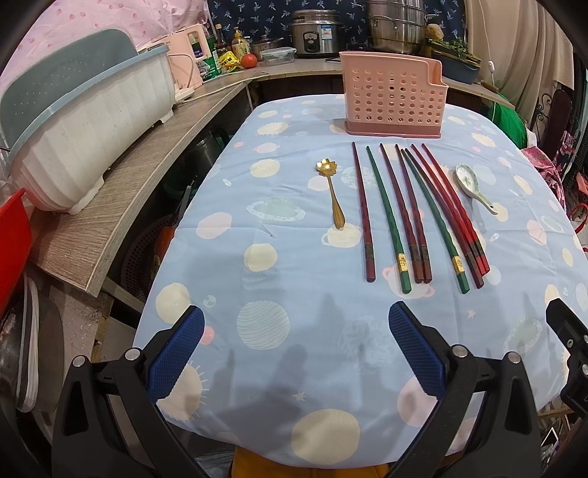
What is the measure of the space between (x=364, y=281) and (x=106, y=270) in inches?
10.57

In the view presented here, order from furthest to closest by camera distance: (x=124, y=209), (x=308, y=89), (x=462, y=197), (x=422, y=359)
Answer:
(x=308, y=89)
(x=462, y=197)
(x=124, y=209)
(x=422, y=359)

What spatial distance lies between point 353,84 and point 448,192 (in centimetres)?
21.5

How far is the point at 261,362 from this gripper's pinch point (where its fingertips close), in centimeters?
8.0

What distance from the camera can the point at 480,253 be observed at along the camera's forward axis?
18.2 cm

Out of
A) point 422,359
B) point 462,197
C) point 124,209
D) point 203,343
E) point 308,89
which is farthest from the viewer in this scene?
point 308,89

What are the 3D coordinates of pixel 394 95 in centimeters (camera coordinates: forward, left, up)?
(28.0, -15.7, 22.7)

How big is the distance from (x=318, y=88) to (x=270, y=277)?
816 millimetres

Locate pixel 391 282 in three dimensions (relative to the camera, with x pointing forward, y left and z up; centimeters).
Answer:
(19.1, -8.8, -4.0)

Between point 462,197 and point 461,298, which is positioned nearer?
point 461,298

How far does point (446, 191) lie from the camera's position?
0.809 ft

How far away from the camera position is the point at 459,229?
0.21m

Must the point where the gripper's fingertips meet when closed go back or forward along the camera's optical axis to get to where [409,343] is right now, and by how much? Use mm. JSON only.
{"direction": "back", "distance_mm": 47}

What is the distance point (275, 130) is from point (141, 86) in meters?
0.29

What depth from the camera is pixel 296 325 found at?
181 mm

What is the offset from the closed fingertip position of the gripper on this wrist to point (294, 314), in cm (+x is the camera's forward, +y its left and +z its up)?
(5.7, 0.0, -3.1)

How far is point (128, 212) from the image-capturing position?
0.21 metres

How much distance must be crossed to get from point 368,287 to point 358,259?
0.03 metres

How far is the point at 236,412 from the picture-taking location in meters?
0.14

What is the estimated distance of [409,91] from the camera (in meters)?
0.27

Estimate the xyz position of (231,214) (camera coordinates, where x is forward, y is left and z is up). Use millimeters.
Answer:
(273, 79, 30)

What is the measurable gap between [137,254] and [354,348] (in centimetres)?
61.0

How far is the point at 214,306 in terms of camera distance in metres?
0.20

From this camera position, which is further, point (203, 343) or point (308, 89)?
point (308, 89)

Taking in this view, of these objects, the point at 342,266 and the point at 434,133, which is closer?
the point at 342,266

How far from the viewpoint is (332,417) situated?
13.0 centimetres

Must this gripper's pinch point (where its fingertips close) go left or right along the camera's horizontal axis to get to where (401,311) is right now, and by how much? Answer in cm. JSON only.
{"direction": "right", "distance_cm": 5.1}
